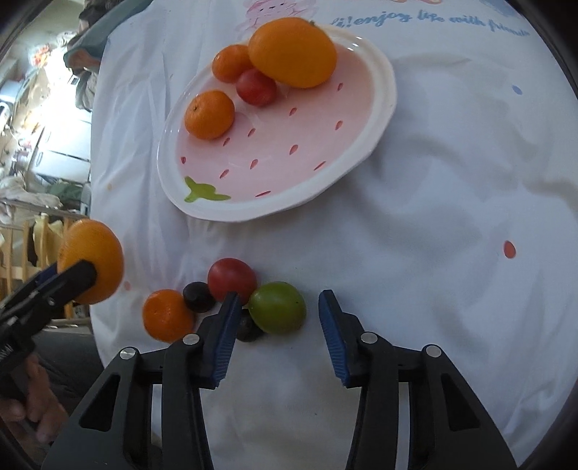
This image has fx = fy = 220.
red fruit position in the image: (231, 277)
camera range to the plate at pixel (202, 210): 135 mm
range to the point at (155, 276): 175 mm
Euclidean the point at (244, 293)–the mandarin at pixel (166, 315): 66 mm
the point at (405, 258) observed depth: 100 mm
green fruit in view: yes
